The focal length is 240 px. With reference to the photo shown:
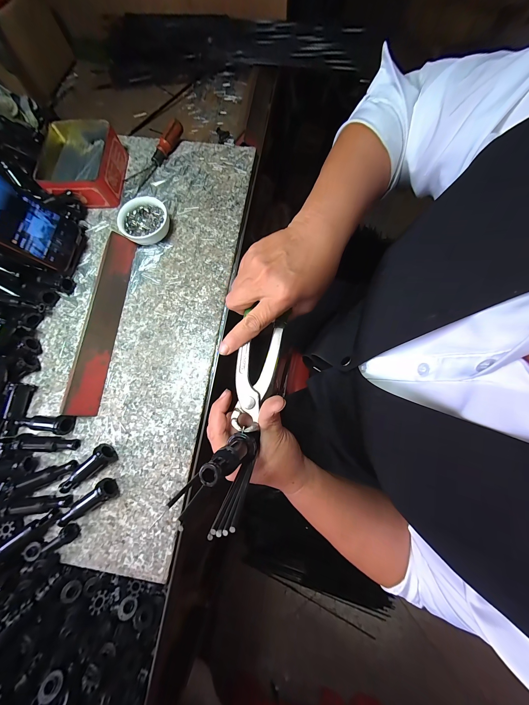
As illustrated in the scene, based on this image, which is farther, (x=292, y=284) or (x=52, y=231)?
(x=52, y=231)

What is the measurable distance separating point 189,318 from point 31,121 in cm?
55.6

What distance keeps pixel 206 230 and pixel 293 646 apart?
1.440m

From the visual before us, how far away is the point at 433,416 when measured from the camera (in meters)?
0.180

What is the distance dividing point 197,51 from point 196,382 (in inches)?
26.13

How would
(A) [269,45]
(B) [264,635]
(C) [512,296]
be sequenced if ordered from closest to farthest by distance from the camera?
(C) [512,296]
(A) [269,45]
(B) [264,635]

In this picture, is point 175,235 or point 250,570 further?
point 250,570

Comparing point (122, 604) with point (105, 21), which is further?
point (105, 21)

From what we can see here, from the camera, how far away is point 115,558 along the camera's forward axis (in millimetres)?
270

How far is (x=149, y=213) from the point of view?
0.369 metres

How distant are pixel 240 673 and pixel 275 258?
4.500ft

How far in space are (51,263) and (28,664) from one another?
1.448ft

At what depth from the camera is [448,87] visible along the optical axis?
0.205 metres

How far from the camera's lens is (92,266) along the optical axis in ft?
1.199

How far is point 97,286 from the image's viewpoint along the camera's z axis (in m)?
0.325

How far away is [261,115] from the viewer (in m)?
0.449

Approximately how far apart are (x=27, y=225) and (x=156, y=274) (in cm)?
16.0

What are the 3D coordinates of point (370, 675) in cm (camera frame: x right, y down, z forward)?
(40.4, 123.4, 90.4)

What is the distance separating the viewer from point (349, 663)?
0.908 metres

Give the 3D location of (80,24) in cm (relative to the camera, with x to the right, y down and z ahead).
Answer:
(-40.3, -71.9, 51.9)

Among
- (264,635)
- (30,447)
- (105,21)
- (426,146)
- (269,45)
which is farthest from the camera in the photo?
(264,635)

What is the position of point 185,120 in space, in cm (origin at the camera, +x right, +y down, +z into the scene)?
(-15.8, -46.3, 47.2)

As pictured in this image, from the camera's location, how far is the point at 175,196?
0.394 metres
